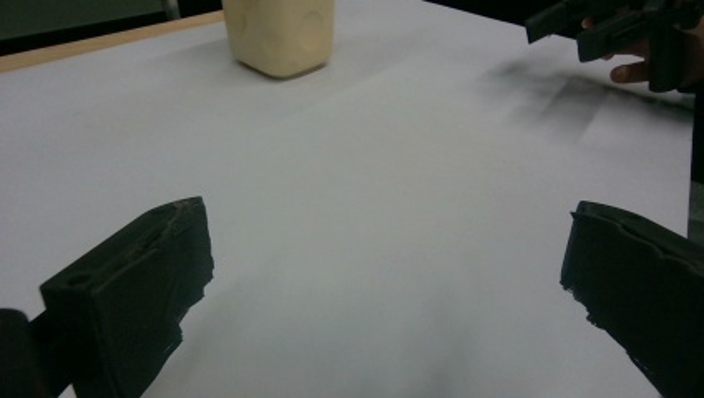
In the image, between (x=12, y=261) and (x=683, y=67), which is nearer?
(x=12, y=261)

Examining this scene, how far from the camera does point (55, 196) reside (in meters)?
0.21

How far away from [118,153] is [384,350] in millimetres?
214

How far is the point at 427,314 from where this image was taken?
0.17m

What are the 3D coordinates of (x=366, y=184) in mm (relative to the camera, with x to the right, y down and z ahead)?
(9, -10, 235)

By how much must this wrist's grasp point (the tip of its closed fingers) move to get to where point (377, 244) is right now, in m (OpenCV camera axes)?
(0.004, 0.017, 0.085)

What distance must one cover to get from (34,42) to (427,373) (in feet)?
6.14

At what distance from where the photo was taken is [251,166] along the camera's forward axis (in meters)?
0.24

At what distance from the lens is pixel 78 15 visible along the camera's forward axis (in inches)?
56.25

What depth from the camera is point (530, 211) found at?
0.23 metres

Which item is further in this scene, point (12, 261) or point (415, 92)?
point (415, 92)

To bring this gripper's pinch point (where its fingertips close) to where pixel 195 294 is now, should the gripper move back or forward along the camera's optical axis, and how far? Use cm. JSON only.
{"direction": "back", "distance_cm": 3.4}

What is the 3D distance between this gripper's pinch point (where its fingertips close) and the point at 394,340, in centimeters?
7.1

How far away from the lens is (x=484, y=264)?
0.19 meters

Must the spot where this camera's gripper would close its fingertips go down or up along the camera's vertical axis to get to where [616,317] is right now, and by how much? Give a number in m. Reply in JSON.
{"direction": "down", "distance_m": 0.017}

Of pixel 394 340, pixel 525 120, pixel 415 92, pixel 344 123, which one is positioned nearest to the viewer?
pixel 394 340

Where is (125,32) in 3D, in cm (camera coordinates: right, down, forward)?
(-27.6, -20.4, 43.5)

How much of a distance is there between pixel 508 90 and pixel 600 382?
0.928 ft

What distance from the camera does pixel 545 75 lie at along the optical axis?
395 mm

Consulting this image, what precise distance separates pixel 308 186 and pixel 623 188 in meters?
0.22

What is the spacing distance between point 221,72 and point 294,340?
282 millimetres

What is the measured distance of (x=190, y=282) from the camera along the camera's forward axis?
3.03 inches

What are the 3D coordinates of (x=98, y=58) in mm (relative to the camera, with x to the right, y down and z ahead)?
(-247, -137, 348)

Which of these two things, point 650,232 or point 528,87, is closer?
point 650,232

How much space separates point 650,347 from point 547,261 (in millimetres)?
140

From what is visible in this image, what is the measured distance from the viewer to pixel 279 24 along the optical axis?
0.30 m

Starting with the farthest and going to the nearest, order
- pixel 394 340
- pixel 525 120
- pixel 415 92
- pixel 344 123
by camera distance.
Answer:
pixel 415 92 → pixel 525 120 → pixel 344 123 → pixel 394 340
